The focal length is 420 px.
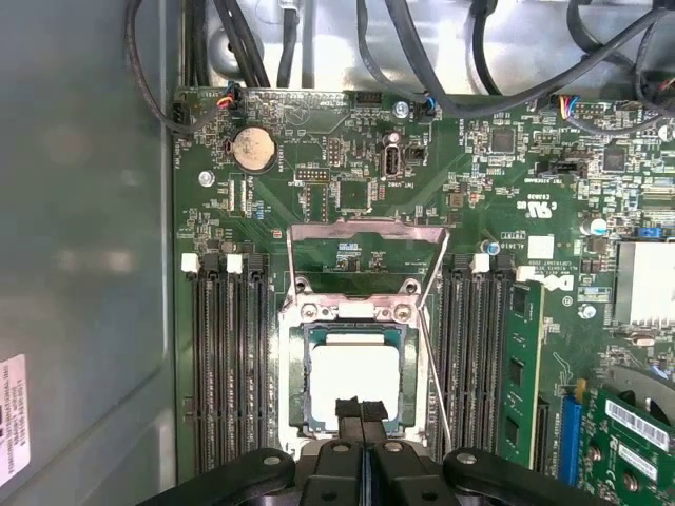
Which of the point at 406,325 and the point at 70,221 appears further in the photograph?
the point at 406,325

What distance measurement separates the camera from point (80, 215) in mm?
132

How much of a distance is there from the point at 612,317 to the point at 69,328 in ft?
0.806

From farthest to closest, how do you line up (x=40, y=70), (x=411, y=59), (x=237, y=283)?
(x=237, y=283) > (x=411, y=59) > (x=40, y=70)

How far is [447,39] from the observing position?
21.7 centimetres

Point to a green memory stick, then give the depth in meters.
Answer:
(518,357), 0.199 meters

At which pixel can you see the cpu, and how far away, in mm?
[354,376], 208 mm

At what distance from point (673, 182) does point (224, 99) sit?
0.228m

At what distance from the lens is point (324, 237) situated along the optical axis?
209 millimetres

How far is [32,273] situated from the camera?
11.0cm

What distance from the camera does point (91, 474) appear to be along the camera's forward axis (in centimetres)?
14.1

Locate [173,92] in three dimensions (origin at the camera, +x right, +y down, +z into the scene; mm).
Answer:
(-80, -81, 203)

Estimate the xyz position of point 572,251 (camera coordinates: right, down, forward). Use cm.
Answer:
(12.2, -0.4, 21.5)

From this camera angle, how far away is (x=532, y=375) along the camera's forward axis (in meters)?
0.188

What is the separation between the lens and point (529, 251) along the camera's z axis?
0.214 metres

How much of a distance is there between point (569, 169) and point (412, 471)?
0.169 metres

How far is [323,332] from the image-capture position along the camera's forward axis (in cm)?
20.8

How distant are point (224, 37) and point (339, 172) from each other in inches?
3.68

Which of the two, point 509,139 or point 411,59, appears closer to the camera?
point 411,59

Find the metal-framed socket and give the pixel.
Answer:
(354,311)
